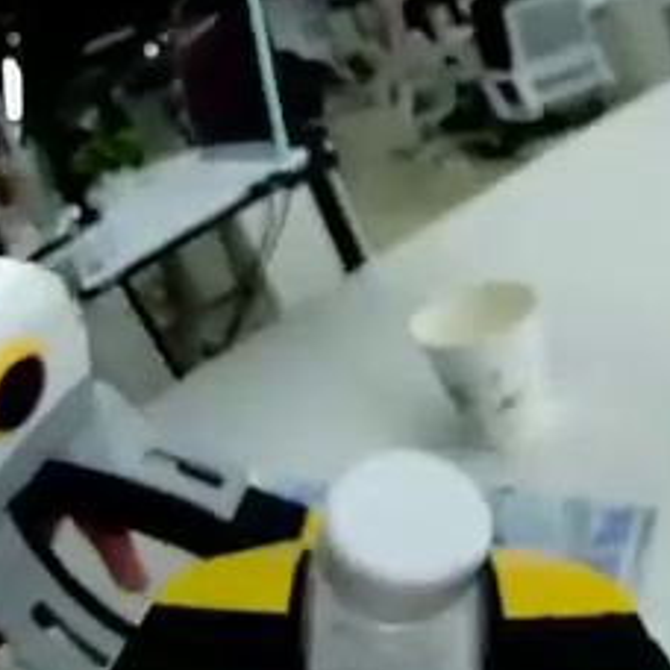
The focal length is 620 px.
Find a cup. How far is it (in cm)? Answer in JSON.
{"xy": [477, 362], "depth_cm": 31.9}
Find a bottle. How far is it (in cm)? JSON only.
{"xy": [392, 603], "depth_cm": 9.6}
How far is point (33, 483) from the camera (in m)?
0.161
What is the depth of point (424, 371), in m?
0.461
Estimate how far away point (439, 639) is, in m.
0.101
